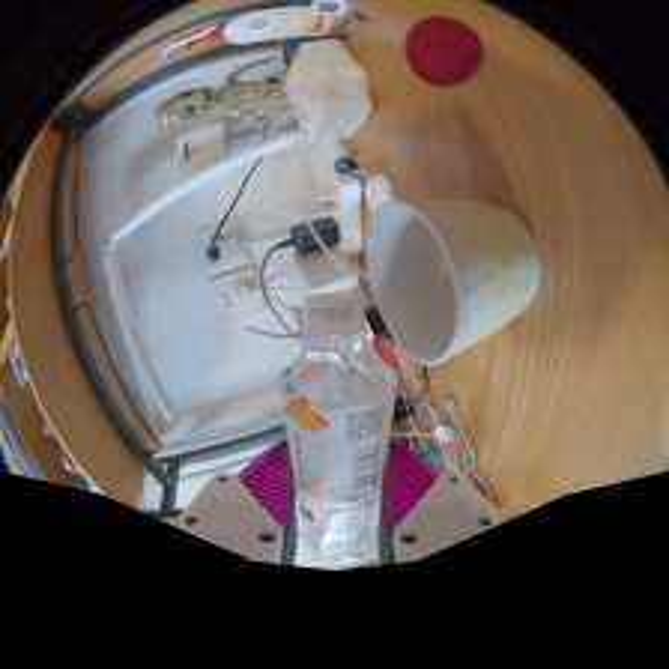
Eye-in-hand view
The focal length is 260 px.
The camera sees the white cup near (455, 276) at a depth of 9.6 cm.
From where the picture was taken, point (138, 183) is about 30.6 cm away.
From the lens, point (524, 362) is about 15.8 cm away.
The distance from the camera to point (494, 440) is 21.0 cm.
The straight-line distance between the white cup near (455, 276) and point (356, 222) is 27.2 cm.
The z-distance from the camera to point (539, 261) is 12.0 cm.
